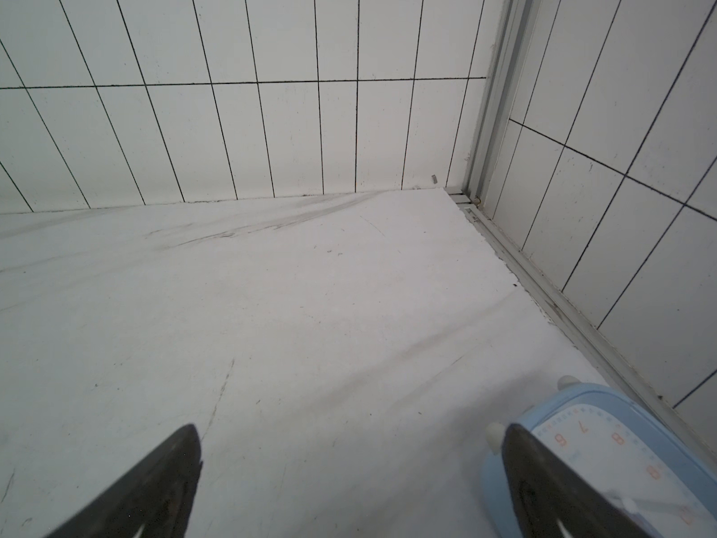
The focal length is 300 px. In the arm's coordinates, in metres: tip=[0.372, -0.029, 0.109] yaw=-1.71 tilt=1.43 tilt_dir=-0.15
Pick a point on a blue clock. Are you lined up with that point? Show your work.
Blue clock: at (608, 447)
Spot straight below the gripper: below the picture
Gap right in the picture: about 0.138 m
Gap up in the picture: about 0.027 m
Picture right, in the arm's axes = (cos(yaw), sin(yaw)) = (cos(-1.71), sin(-1.71)) = (-0.139, -0.990)
Picture up, in the arm's axes = (-sin(yaw), cos(yaw)) = (0.990, -0.139)
Move = gap right * picture right + gap up * picture up = 0.138 * (-0.139, -0.990) + 0.027 * (0.990, -0.139) = (0.008, -0.140) m
Target = tip + move = (0.372, -0.029) + (0.008, -0.140) = (0.380, -0.169) m
Distance to move = sqrt(0.008^2 + (-0.140)^2) = 0.140 m
Lined up (within 0.02 m)? 0.140 >= 0.02, so no
